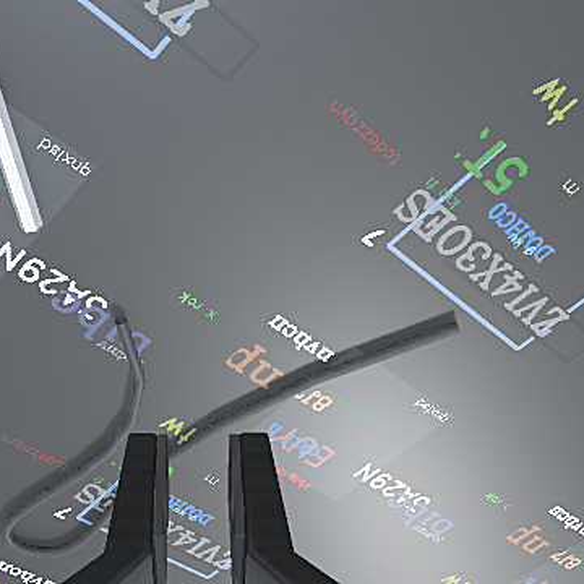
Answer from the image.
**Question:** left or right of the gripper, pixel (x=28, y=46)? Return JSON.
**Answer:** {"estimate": "left"}

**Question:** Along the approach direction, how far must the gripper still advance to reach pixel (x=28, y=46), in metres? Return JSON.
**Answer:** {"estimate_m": 0.107}

